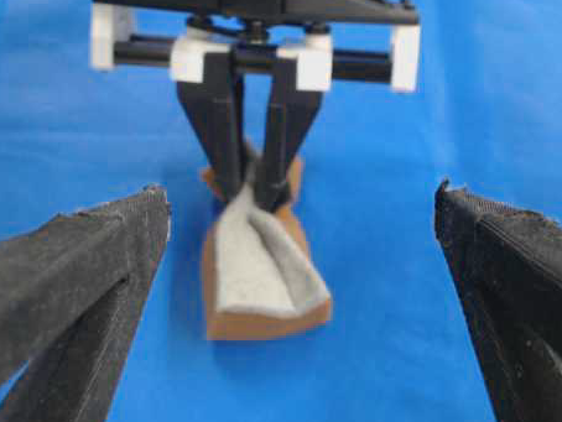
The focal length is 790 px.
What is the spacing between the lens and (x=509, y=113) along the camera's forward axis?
1.446 feet

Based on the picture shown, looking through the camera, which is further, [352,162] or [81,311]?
[352,162]

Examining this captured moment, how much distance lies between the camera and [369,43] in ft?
1.54

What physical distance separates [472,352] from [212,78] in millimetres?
175

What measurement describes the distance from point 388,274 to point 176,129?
144 millimetres

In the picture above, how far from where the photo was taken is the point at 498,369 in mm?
132

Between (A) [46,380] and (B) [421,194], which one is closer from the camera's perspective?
(A) [46,380]

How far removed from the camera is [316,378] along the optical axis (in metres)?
0.37

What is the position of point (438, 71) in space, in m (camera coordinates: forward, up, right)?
(0.457, 0.082, 0.092)

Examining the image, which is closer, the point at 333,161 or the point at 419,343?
the point at 419,343

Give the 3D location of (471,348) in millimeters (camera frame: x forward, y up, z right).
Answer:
(373, -65, 89)

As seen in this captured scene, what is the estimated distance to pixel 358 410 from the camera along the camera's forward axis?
0.36 meters

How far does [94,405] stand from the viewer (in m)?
0.13

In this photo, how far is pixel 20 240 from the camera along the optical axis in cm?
12.5

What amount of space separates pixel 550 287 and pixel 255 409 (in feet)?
0.89

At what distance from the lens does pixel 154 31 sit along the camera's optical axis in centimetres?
47.6

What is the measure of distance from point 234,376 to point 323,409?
44 mm
